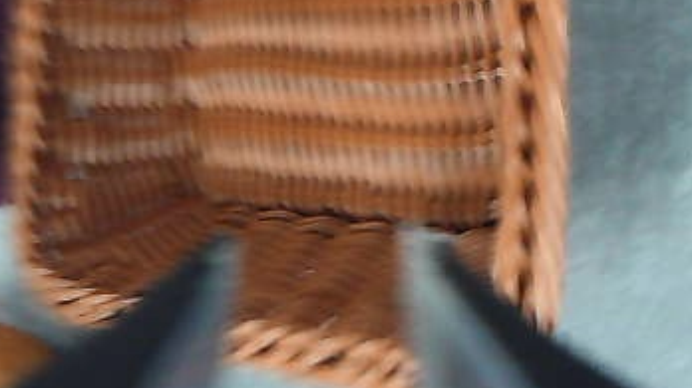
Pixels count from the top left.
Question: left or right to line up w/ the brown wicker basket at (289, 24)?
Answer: left

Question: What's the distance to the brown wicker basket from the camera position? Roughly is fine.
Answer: 30 cm

